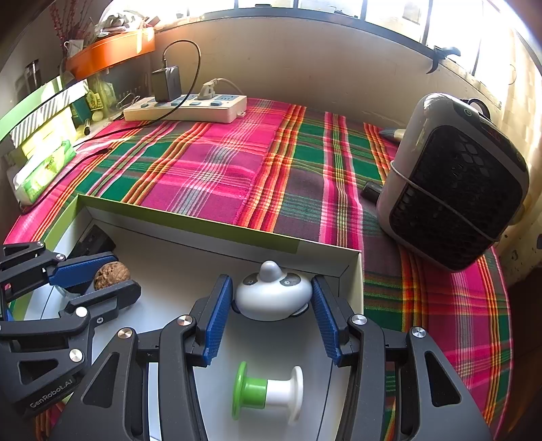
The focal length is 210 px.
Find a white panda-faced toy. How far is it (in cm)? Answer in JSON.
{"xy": [272, 295], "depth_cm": 10.2}
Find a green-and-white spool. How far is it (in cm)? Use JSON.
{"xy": [267, 391], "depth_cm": 7.3}
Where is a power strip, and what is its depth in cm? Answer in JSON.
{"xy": [186, 108], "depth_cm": 27.5}
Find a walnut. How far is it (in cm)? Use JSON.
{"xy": [111, 274], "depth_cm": 10.4}
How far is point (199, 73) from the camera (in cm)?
39.3
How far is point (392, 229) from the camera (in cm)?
15.0
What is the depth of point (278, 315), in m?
0.101
